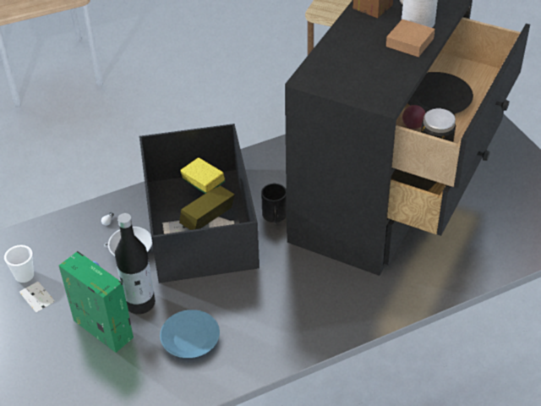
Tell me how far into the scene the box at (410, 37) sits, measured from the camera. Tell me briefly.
7.2 ft from the camera.

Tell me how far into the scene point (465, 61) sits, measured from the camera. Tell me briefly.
8.1 ft from the camera.

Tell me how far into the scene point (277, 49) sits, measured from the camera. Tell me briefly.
14.9 ft from the camera.

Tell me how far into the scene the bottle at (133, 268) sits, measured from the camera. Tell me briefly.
7.3 ft from the camera.

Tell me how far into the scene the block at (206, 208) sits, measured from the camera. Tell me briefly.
8.0 ft from the camera.

